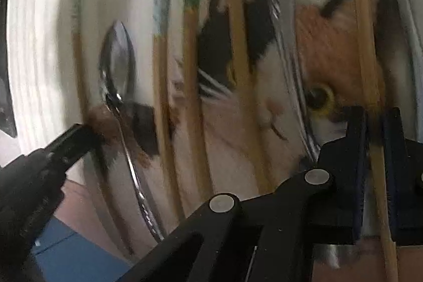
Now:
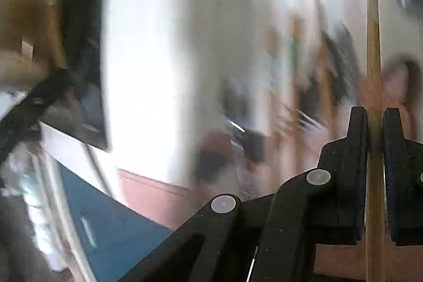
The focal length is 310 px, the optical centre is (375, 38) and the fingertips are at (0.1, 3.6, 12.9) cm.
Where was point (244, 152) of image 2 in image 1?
[132, 135]
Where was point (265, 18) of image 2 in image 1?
out of view
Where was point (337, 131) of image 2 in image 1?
[259, 97]
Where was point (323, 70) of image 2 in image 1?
[238, 0]
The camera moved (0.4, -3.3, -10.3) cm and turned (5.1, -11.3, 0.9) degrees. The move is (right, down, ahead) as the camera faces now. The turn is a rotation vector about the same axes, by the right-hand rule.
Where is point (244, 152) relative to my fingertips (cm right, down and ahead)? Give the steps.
In image 1: (132, 135)
Lens distortion: too large to triangulate
Depth by eye: about 27.3 cm
Right of the camera: about -12.9 cm
Down from the camera: about 11.3 cm
From the fingertips = (right, down, depth) - fingertips = (-12.9, 11.3, 27.3) - (0.1, 3.6, 12.9) = (-13.0, 7.7, 14.4) cm
Between the fingers? no
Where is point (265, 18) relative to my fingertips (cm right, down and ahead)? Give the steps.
In image 1: out of view, so can't triangulate
Depth by eye: about 28.0 cm
Right of the camera: about -10.4 cm
Down from the camera: about -1.9 cm
From the fingertips = (right, down, depth) - fingertips = (-10.4, -1.9, 28.0) - (0.1, 3.6, 12.9) = (-10.5, -5.5, 15.1) cm
Between the fingers? no
